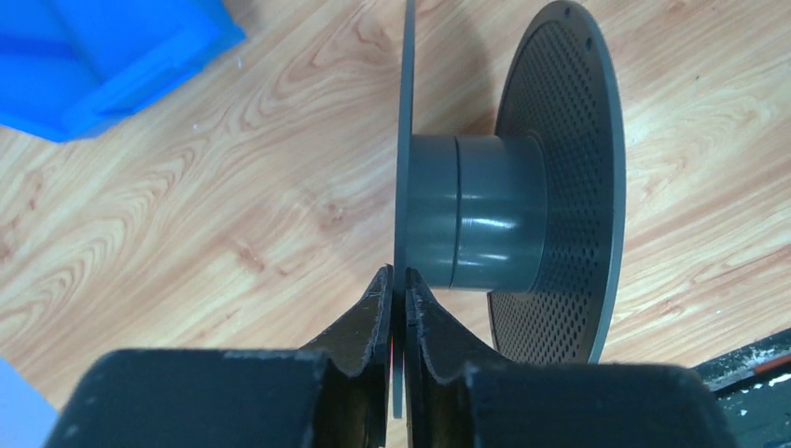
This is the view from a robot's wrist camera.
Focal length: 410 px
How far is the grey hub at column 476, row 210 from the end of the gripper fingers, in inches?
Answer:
1.8 in
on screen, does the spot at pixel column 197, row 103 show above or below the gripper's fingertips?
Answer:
above
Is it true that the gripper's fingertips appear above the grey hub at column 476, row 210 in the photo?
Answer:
no
